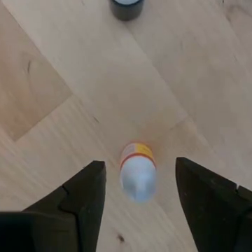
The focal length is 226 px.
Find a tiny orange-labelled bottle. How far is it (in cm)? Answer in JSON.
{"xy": [138, 170], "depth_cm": 10.1}
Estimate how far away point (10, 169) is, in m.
0.14
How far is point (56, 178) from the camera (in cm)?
14.0
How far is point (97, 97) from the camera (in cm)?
13.1
